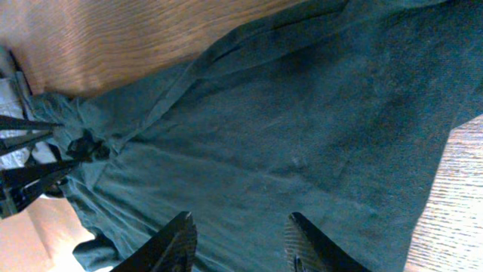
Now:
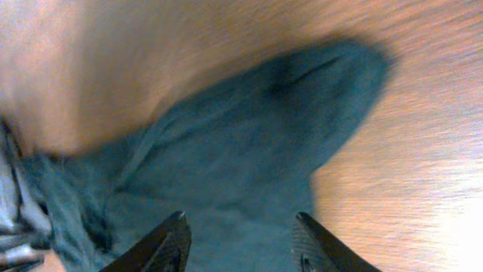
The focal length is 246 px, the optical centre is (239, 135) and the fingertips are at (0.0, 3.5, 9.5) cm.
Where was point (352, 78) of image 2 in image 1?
out of view
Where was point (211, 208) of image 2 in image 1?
[263, 172]
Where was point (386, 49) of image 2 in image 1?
out of view
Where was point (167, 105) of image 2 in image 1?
[223, 32]
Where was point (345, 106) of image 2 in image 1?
out of view
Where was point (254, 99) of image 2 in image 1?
[376, 23]
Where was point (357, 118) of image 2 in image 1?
out of view
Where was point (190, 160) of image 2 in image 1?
[244, 109]
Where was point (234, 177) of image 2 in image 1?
[305, 136]
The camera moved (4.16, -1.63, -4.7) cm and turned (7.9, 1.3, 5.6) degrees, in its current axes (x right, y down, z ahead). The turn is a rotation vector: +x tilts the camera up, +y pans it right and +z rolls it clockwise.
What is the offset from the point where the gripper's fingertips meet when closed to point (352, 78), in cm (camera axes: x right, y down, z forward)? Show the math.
In image 1: out of view, so can't triangulate
Depth by eye ≈ 13.3 cm
Right of the camera = (x - centre x) * depth / focal length = (352 - 239) * 13.3 / 246 = 6.1 cm
Down from the camera = (y - centre y) * depth / focal length = (78 - 135) * 13.3 / 246 = -3.1 cm
From the fingertips = (right, down, depth) - fingertips = (6.1, -3.1, 13.3) - (0.0, 3.5, 9.5) = (6.1, -6.6, 3.8) cm
Between the fingers? no
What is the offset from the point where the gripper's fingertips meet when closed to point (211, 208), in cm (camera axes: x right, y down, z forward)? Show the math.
In image 1: (263, 172)
Lens distortion: small
Without the rotation = (263, 172) rotated by (-7.9, -1.3, -5.6) degrees = (263, 205)
Disparity in x = 263 - 211 = 52 px
Pixels from centre = 263 - 239 = 24 px
Depth = (focal length * move right - pixels from centre * move ahead) / disparity = (246 * 4.16 - 24 * (-4.7)) / 52 = (1023.36 - (-112.8)) / 52 = 1136.16 / 52 = 21.8 cm
Right of the camera = (x - centre x) * depth / focal length = (211 - 239) * 21.8 / 246 = -2.5 cm
Down from the camera = (y - centre y) * depth / focal length = (208 - 135) * 21.8 / 246 = 6.5 cm
From the fingertips = (right, down, depth) - fingertips = (-2.5, 6.5, 21.8) - (0.0, 3.5, 9.5) = (-2.5, 3.0, 12.3) cm
Between the fingers? no
